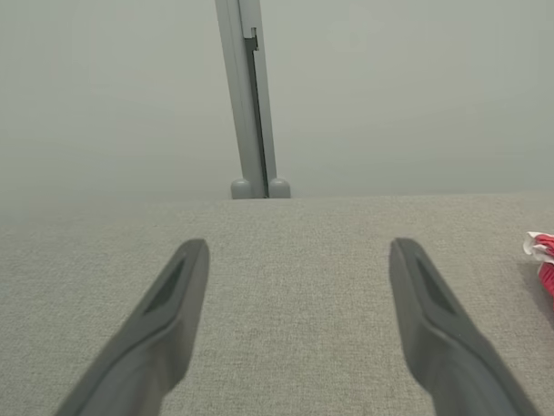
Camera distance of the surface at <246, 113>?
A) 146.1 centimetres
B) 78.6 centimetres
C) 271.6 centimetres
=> B)
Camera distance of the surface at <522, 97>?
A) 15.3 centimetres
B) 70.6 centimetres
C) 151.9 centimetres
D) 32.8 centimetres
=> B)
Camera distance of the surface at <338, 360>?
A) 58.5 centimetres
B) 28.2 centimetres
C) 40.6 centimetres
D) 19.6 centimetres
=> B)
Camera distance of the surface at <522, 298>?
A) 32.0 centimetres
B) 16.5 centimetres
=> A)
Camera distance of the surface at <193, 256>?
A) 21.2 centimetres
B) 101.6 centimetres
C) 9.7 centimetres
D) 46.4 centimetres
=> C)
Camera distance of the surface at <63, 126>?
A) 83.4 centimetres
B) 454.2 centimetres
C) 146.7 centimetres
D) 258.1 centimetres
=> A)
